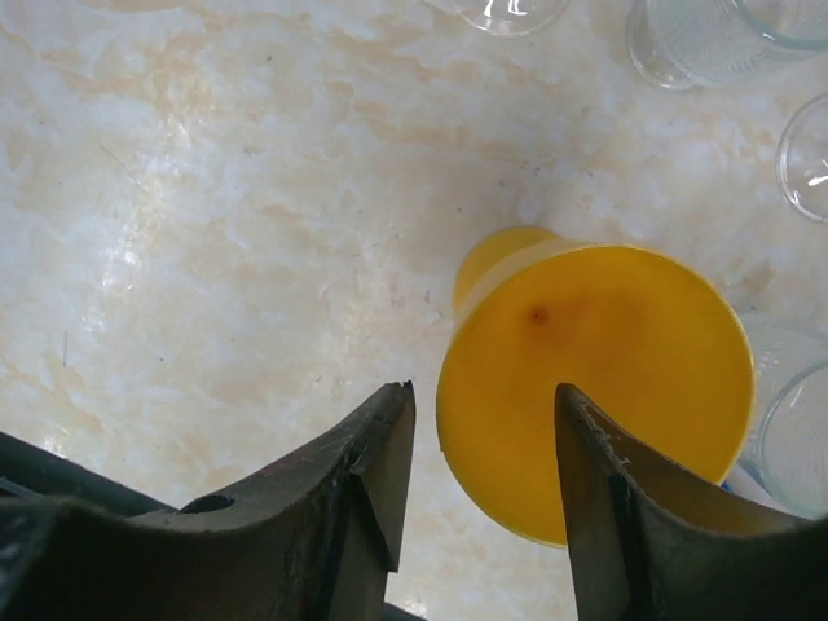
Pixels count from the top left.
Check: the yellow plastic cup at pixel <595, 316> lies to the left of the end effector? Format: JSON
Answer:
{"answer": false}
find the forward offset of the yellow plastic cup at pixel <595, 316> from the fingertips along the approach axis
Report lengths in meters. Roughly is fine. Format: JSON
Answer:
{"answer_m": 0.06}
